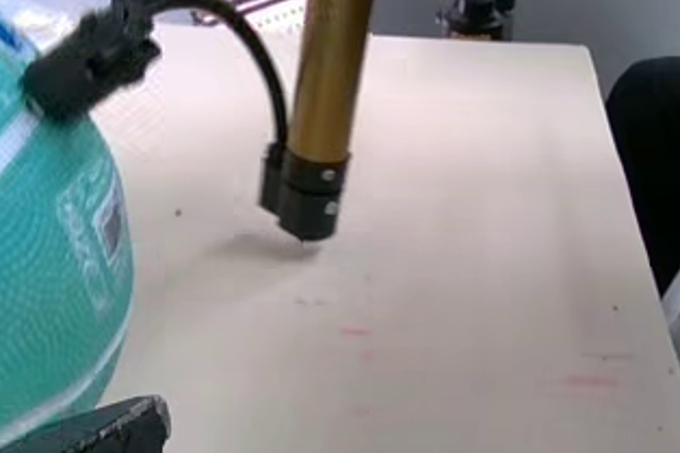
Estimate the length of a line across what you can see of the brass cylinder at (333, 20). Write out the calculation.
Physical span ~ 2.5 cm
Endpoints: (307, 17), (369, 26)
Span in the image = sqrt((369 - 307)**2 + (26 - 17)**2) = 63 px
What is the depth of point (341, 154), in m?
0.37
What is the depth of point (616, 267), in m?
0.41
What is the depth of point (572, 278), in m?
0.40
